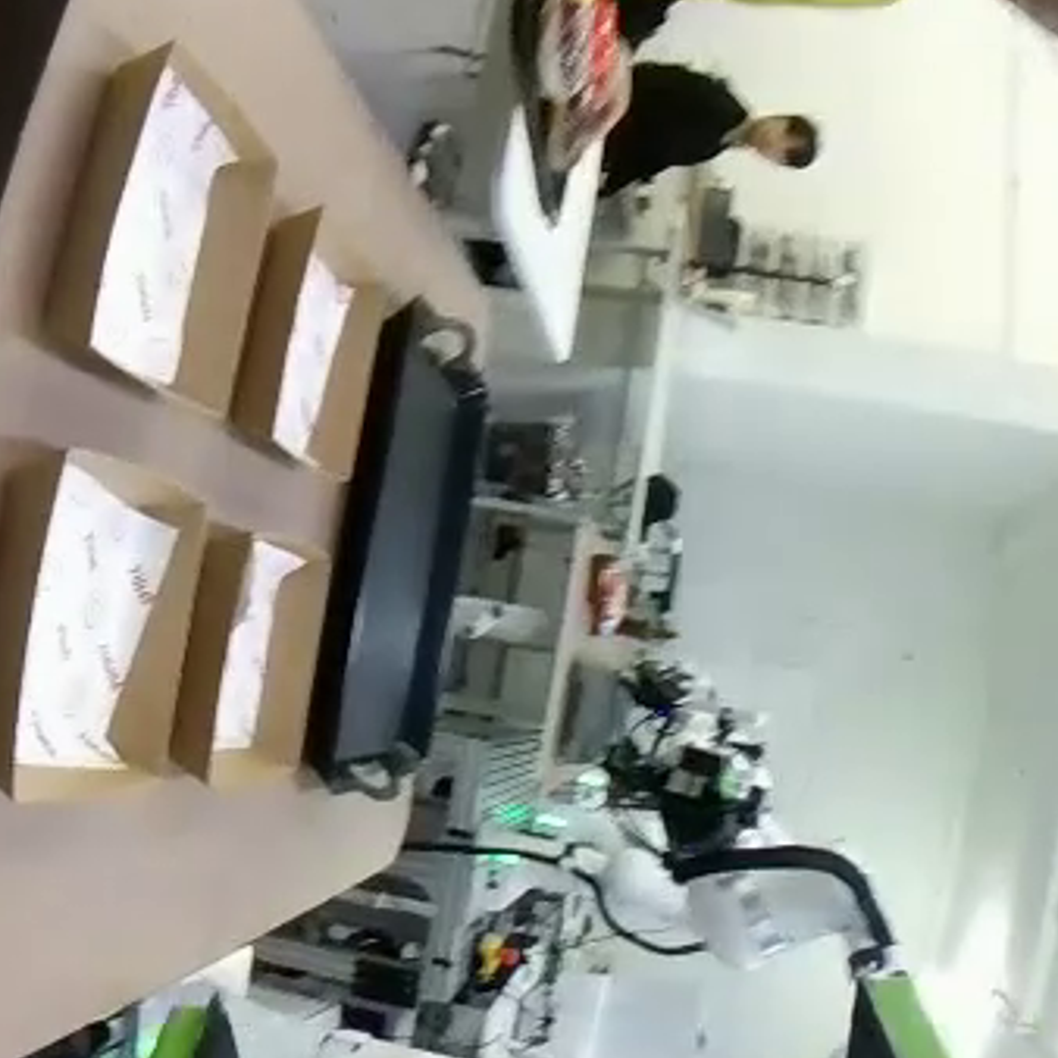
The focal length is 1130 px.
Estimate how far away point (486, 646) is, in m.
3.022
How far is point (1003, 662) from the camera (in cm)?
458.5
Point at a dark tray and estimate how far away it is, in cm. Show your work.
Pixel: (395, 442)
Endpoints: (357, 790), (439, 321)
Apparent size = sqrt((439 - 357)^2 + (790 - 321)^2) = 476 px
Actual size: about 40.5 cm
Distance from the camera = focal length * actual size / apparent size = 1130 * 40.5 / 476 = 96.1 cm
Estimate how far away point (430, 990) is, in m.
2.464
